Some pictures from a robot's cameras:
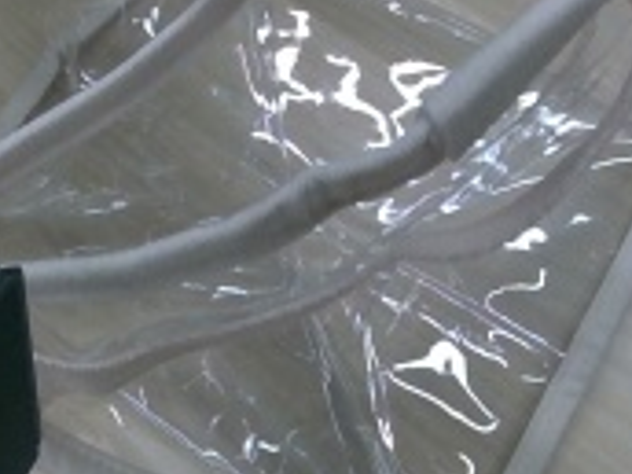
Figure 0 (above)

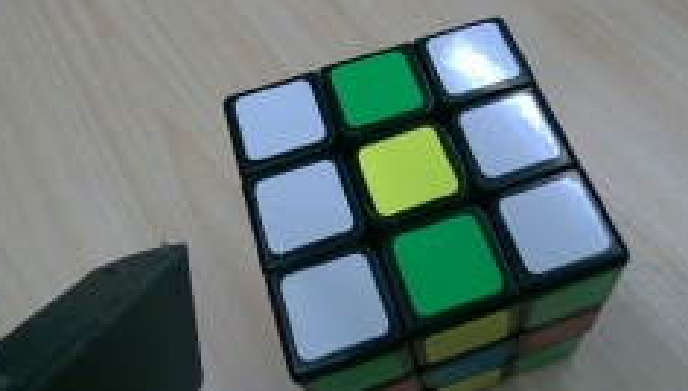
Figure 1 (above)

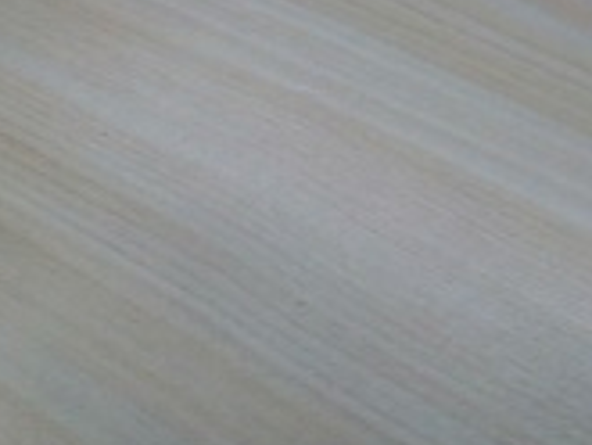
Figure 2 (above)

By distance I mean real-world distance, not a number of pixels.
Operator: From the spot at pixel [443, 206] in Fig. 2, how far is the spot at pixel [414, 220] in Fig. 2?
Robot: 0.6 centimetres or so.
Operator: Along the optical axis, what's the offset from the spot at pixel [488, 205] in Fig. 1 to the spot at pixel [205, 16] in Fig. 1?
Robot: I'd say 11.4 centimetres.
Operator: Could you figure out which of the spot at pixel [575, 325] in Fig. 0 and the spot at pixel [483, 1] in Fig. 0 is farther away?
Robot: It's the spot at pixel [483, 1] in Fig. 0.
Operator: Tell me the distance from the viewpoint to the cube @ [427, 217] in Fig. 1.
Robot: Looks like 10.5 centimetres.
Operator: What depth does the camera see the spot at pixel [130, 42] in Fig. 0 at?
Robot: 34.6 centimetres from the camera.
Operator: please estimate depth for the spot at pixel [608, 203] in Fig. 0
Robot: It's about 28.8 centimetres away.
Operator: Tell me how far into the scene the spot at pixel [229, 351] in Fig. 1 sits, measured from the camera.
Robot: 16.0 centimetres.
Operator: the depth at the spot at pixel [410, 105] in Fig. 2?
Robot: 16.3 centimetres or so.
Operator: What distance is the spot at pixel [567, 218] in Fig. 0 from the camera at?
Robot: I'd estimate 28.8 centimetres.
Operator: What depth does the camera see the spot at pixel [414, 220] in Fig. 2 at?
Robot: It's 14.8 centimetres away.
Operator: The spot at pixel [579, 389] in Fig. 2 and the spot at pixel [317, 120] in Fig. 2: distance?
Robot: I get 7.2 centimetres.
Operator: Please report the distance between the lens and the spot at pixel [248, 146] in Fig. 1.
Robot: 11.6 centimetres from the camera.
